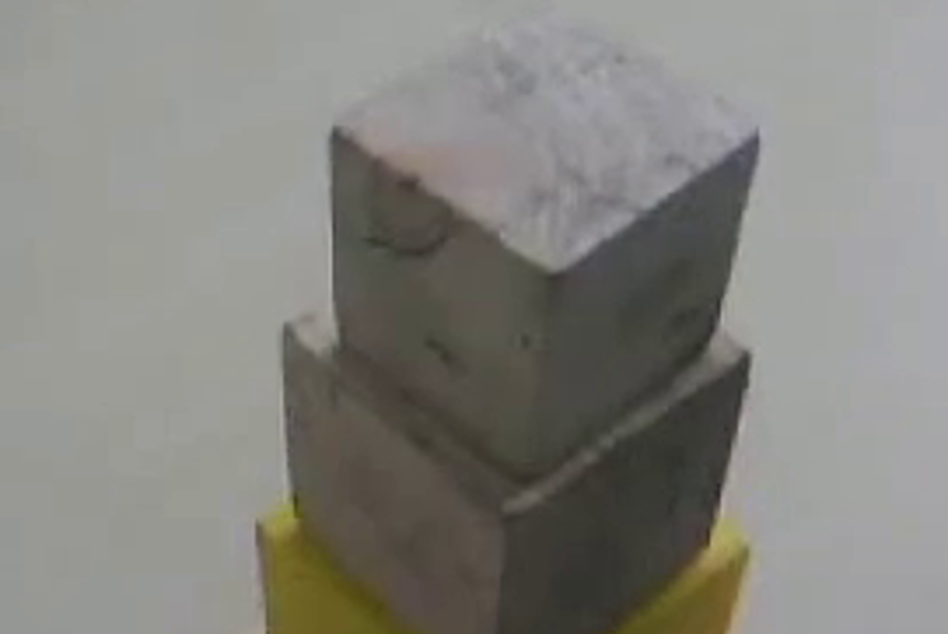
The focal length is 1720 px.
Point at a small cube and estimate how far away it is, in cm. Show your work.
Pixel: (536, 197)
Endpoints: (400, 387), (656, 63)
Size in the image = √((656 - 400)² + (387 - 63)²) = 413 px
Physical size ≈ 5.4 cm
Distance from the camera = focal length × physical size / size in the image = 1720 × 5.4 / 413 = 22.5 cm
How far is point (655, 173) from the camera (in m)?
0.21
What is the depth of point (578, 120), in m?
0.22
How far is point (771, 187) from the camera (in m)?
0.54
